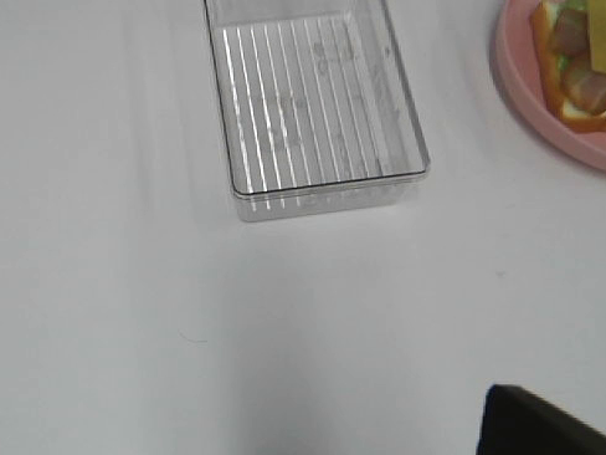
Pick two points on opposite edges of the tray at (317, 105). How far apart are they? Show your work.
True size ≈ 13.8 cm
Edges: (220, 103), (404, 75)
Size in the image = √((404 − 220)² + (103 − 75)²) = 186 px
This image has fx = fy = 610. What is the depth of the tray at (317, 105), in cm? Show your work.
Distance = focal length × true size ÷ size in the image = 610 × 13.8 ÷ 186 = 45.3 cm
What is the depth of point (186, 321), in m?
0.42
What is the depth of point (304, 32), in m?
0.50
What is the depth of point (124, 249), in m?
0.43
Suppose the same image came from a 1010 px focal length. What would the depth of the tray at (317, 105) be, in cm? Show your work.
Distance = focal length × true size ÷ size in the image = 1010 × 13.8 ÷ 186 = 74.9 cm
